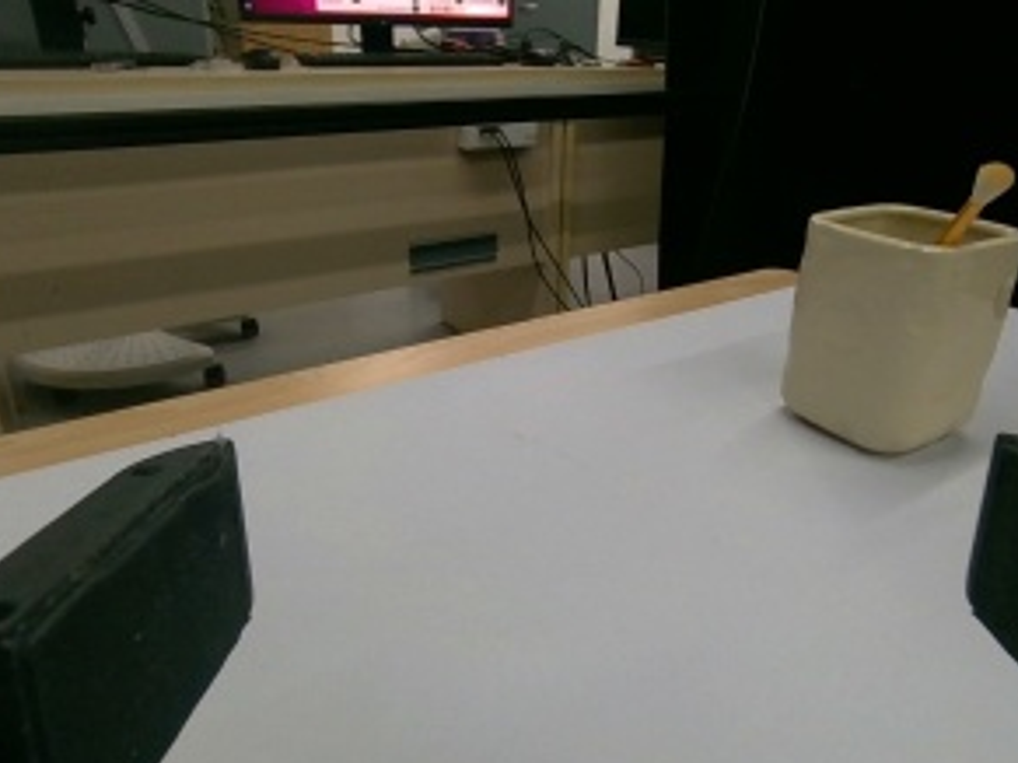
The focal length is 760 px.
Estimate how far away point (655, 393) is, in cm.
44.6
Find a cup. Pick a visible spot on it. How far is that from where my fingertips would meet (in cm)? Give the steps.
Where the fingertips would meet: pixel (593, 470), depth ≈ 11.4 cm
Cup: pixel (900, 295), depth ≈ 33.9 cm
Forward = object depth - fingertip depth = 33.9 - 11.4 = 22.5 cm
Right of the fingertips ≈ 15.7 cm
Down from the fingertips ≈ -6.3 cm
Total distance = √(forward² + right² + down²) = √(22.5² + 15.7² + (-6.3)²) = 28.2 cm
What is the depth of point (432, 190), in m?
1.495
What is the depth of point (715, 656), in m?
0.257
